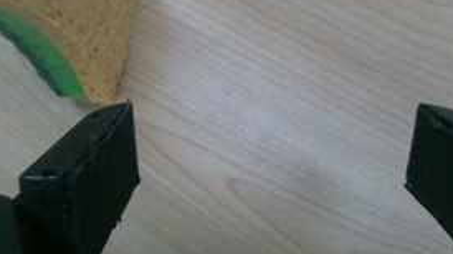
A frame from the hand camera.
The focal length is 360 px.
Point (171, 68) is 0.0 centimetres above the tabletop.
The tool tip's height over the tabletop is 5.1 centimetres.
